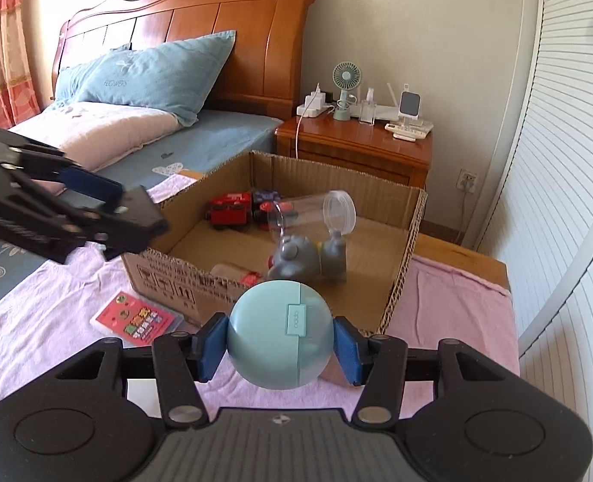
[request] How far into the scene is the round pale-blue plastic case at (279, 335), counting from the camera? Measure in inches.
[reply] approx. 4.6 in
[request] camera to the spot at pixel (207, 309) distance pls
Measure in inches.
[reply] approx. 10.1 in
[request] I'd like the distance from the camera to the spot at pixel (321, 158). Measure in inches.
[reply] approx. 37.0 in
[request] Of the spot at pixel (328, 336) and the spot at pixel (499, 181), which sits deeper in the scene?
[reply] the spot at pixel (499, 181)
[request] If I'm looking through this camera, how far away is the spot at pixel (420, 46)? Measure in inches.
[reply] approx. 37.6 in
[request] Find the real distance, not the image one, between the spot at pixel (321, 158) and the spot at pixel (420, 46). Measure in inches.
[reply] approx. 23.8 in
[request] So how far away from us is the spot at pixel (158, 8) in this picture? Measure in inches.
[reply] approx. 42.8 in
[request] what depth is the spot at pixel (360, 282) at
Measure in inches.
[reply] approx. 12.5 in
